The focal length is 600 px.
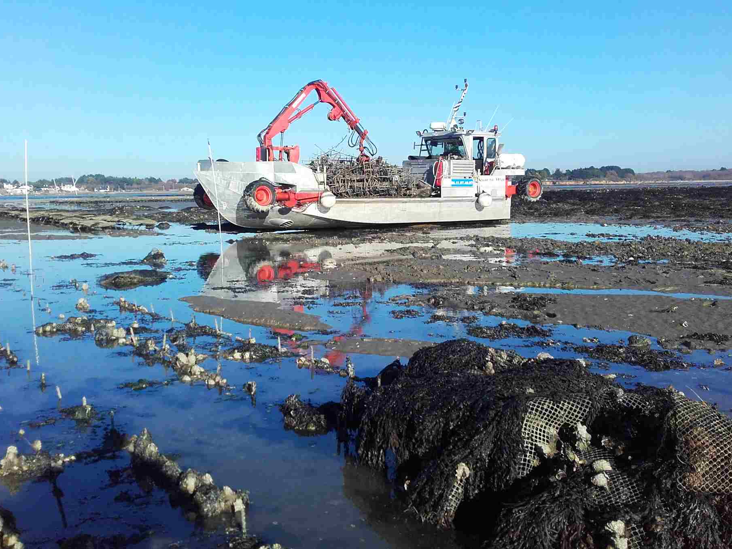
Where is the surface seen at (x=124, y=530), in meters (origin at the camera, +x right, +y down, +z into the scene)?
(-1.95, 2.07, 4.84)

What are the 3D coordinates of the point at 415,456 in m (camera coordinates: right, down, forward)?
(0.46, 1.68, 5.56)

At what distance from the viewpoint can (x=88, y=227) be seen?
1241 inches

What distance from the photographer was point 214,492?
203 inches

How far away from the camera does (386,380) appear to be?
726 centimetres

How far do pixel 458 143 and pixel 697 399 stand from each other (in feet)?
70.8

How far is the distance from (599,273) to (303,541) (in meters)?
11.9

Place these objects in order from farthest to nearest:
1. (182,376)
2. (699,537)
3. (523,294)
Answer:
1. (523,294)
2. (182,376)
3. (699,537)

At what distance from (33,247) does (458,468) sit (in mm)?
23314

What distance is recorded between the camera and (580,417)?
17.3 ft

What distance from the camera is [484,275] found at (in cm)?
1480

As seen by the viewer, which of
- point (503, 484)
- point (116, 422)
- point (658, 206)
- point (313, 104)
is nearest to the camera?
point (503, 484)

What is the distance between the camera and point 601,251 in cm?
1874

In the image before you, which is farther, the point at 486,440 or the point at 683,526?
the point at 486,440

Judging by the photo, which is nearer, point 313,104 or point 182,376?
point 182,376

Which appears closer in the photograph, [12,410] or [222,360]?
[12,410]

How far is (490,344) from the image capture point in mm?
9358

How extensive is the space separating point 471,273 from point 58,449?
10782mm

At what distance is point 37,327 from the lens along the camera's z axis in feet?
35.7

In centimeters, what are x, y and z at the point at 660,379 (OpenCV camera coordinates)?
(378, 135, 779)

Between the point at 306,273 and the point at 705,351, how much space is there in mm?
9694

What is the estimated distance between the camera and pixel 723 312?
10.7m

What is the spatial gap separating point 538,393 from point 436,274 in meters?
9.72
